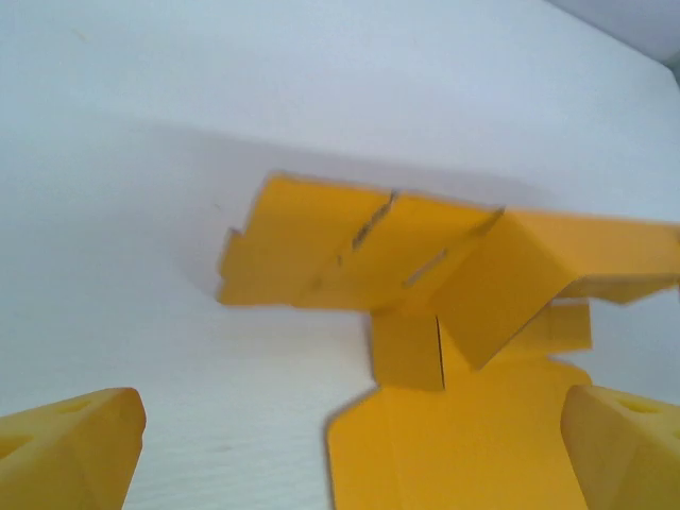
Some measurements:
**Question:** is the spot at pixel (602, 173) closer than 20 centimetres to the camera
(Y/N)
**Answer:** N

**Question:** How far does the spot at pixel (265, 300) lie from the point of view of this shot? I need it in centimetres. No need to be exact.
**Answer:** 20 centimetres

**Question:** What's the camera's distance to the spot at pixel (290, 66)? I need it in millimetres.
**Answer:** 276 millimetres

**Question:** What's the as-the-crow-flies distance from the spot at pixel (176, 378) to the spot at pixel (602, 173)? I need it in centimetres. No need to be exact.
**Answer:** 47 centimetres

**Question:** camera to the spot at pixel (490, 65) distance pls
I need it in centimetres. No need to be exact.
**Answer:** 40 centimetres

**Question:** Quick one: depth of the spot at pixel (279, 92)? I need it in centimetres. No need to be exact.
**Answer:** 26 centimetres

